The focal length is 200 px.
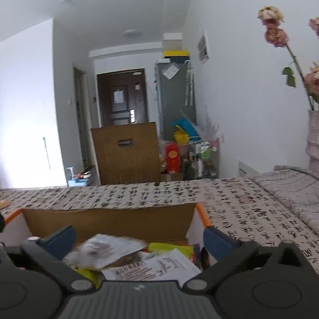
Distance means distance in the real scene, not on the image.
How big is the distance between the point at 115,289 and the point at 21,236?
34.5cm

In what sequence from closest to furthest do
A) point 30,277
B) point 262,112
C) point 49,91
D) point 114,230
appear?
point 30,277 < point 114,230 < point 262,112 < point 49,91

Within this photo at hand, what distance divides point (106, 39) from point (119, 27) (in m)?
0.593

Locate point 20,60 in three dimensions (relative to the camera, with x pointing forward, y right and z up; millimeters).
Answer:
(2160, -2053, 1613)

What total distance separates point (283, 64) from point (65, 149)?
2836 mm

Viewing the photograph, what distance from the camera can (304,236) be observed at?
0.899 ft

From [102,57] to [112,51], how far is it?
0.383 meters

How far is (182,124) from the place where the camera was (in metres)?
2.659

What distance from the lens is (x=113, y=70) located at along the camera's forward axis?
431.9 centimetres

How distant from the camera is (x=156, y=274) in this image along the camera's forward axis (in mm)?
142

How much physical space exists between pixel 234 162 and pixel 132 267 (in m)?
1.555

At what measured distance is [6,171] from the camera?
8.241 ft

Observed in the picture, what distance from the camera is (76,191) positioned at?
565 millimetres

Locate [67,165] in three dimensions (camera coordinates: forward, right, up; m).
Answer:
(2.757, -1.382, -0.067)

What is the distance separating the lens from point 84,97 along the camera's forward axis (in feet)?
12.284

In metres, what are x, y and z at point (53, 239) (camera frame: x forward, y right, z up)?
(0.091, -0.058, -0.044)

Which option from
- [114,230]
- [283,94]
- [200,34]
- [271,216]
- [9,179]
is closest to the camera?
[114,230]

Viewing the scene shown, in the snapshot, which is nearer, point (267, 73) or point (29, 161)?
point (267, 73)

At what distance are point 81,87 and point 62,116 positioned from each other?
1.386m

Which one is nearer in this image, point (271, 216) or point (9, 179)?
point (271, 216)

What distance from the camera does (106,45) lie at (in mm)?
3781

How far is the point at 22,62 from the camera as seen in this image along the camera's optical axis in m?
2.173
